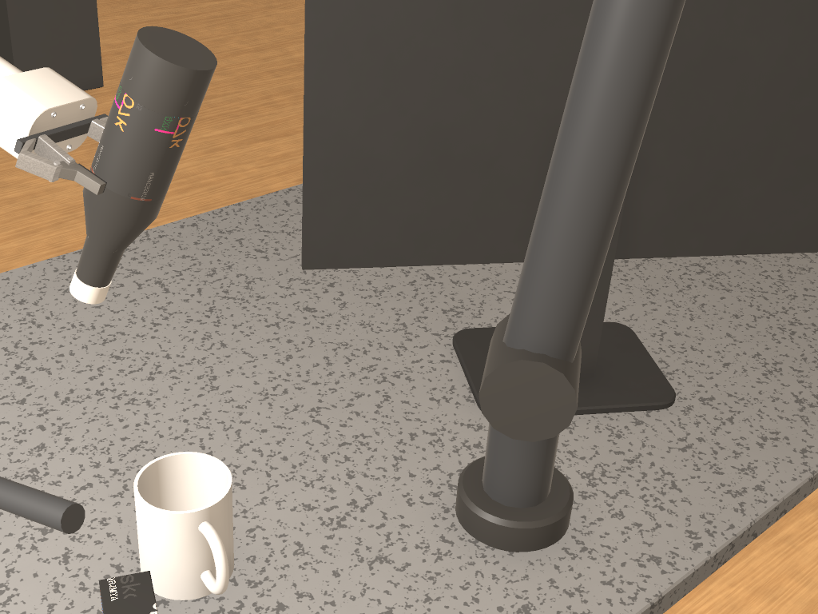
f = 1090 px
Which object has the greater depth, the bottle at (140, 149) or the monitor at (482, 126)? the monitor
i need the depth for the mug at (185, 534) approximately 84.9 cm
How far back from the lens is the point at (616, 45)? approximately 74.5 cm
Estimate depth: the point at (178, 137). approximately 80.6 cm
